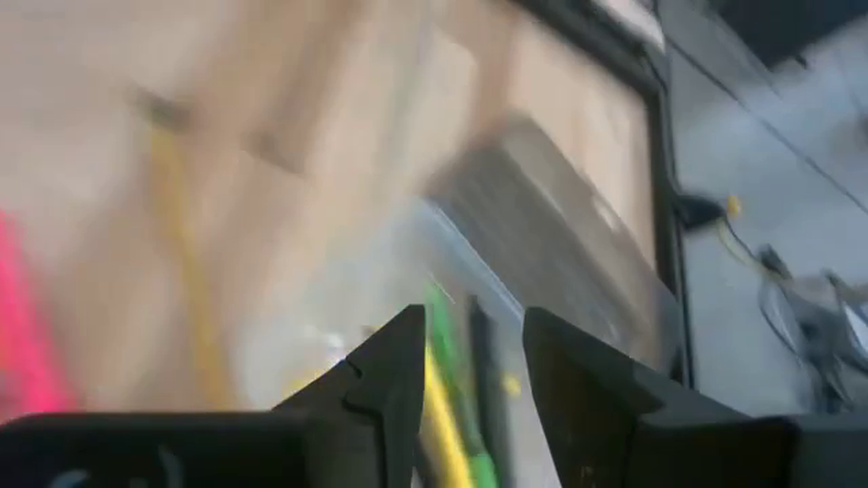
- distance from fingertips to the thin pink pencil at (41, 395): 17.2 cm
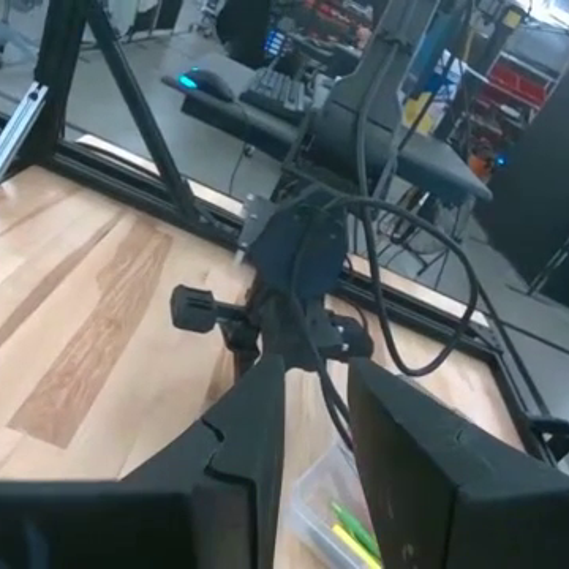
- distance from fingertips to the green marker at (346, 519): 33.8 cm
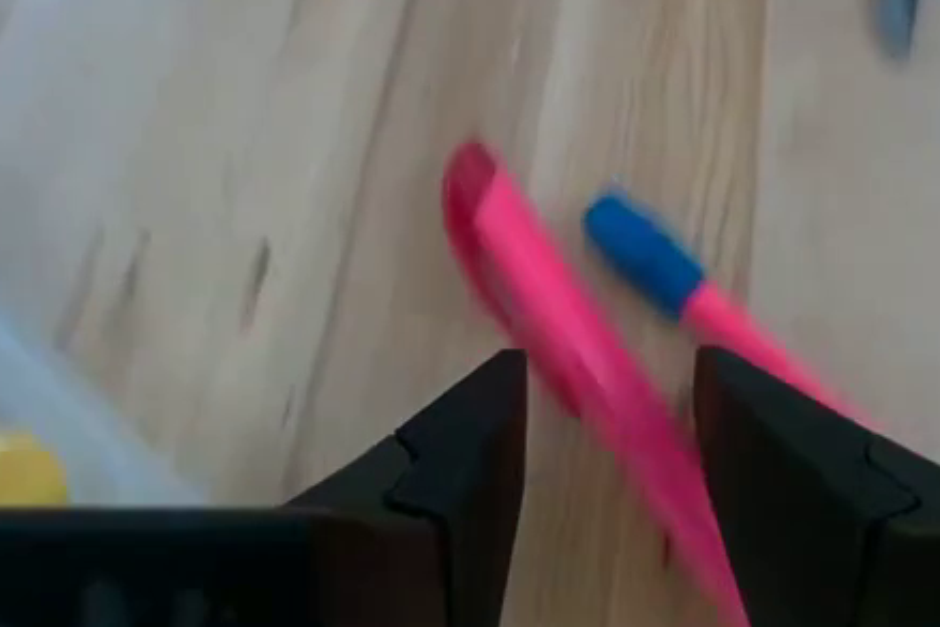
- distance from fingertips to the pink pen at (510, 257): 3.0 cm
